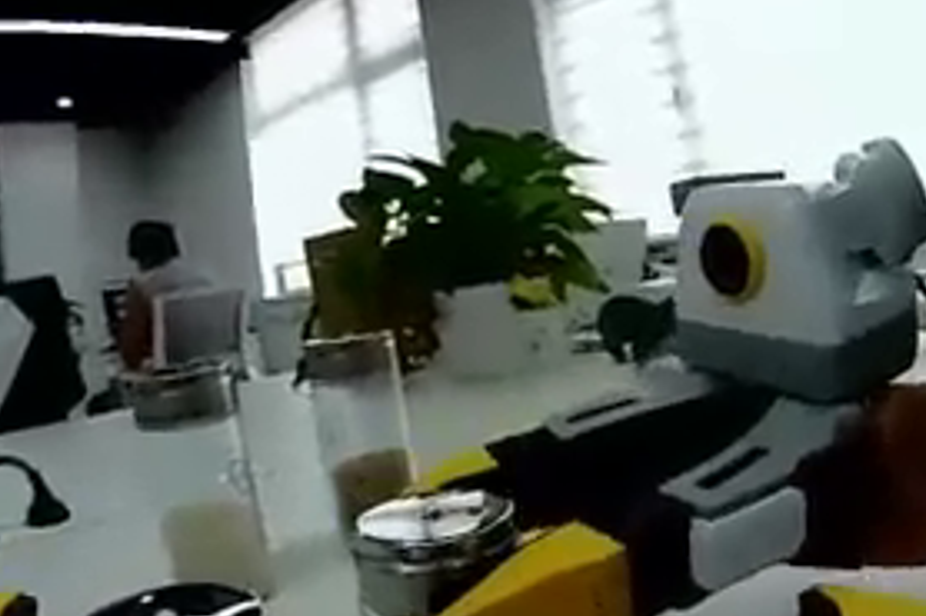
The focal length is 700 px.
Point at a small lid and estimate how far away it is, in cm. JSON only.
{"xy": [421, 547], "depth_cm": 15.9}
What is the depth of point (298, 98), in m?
4.018
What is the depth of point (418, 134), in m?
3.342
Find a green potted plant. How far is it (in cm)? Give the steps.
Location: (464, 234)
Opposite edges: (398, 314), (565, 147)
Size in the image = √((565 - 398)² + (314 - 147)²) = 236 px
Real size ≈ 34.0 cm
Depth = focal length × real size / size in the image = 700 × 34.0 / 236 = 100.8 cm
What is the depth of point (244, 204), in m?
4.478
